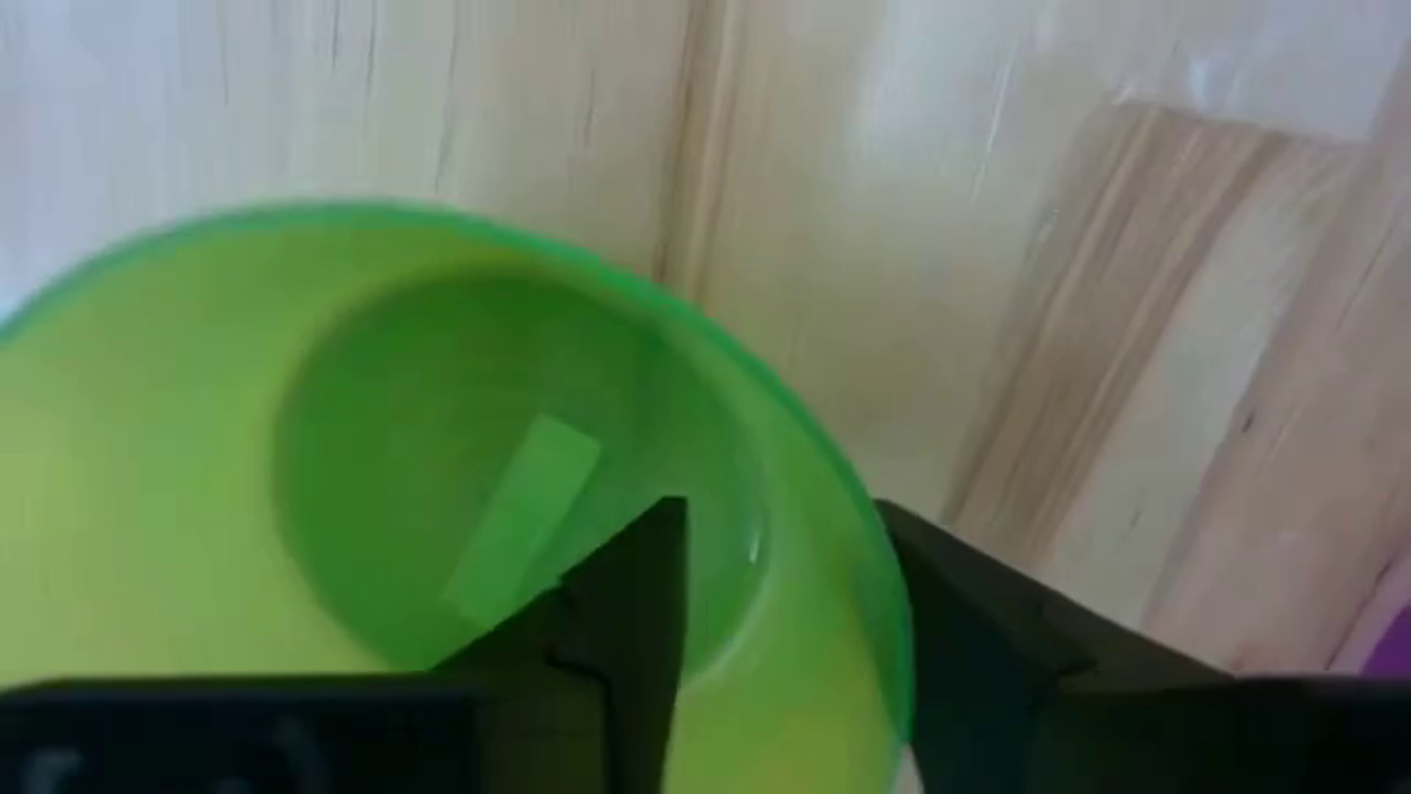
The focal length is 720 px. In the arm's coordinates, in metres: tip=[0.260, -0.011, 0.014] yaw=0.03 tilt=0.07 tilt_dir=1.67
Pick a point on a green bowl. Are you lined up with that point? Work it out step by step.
Green bowl: at (331, 442)
Spot straight below the gripper: (765, 459)
Offset right in the image ≈ -0.083 m
Offset up in the image ≈ 0.004 m
Image right, in the arm's axes = (cos(yaw), sin(yaw)) = (cos(0.03), sin(0.03)) = (1.000, 0.030)
Image up, in the arm's axes = (-sin(yaw), cos(yaw)) = (-0.030, 1.000)
Move = offset right * image right + offset up * image up = -0.083 * (1.000, 0.030) + 0.004 * (-0.030, 1.000) = (-0.083, 0.002) m
Target = tip + move = (0.260, -0.011) + (-0.083, 0.002) = (0.177, -0.009) m
Distance to move = sqrt((-0.083)^2 + 0.002^2) = 0.083 m
Lined up (within 0.02 m)? 0.083 >= 0.02, so no
